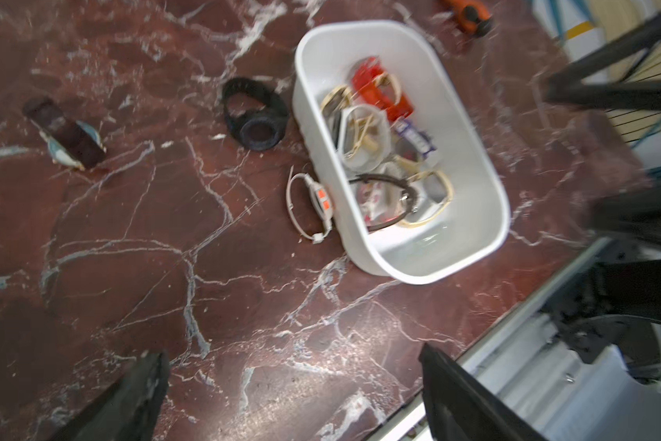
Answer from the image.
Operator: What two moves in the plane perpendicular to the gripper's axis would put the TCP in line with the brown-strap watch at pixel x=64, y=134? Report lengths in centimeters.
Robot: Shift 16.2 centimetres left and 5.0 centimetres up.
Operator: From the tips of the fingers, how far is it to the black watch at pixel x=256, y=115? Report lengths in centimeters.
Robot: Distance is 20.0 centimetres.
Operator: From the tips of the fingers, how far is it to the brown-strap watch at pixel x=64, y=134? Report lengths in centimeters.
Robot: Distance is 21.1 centimetres.
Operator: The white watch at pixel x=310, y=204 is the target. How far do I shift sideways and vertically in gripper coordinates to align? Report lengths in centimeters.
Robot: You'd move 1.9 centimetres right and 3.2 centimetres down.
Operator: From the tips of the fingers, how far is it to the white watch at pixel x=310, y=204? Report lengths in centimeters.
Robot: Distance is 19.1 centimetres.
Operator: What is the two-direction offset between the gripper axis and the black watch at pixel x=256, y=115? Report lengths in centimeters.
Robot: Shift 3.4 centimetres left and 5.2 centimetres up.
